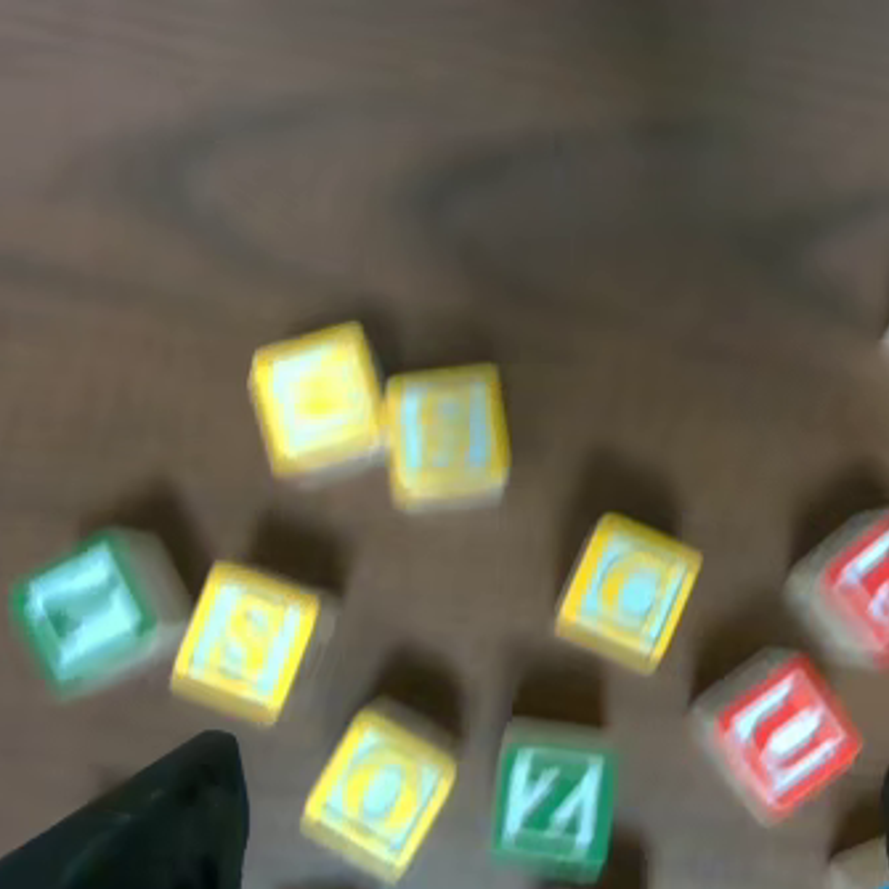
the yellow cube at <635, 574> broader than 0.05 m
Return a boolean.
False
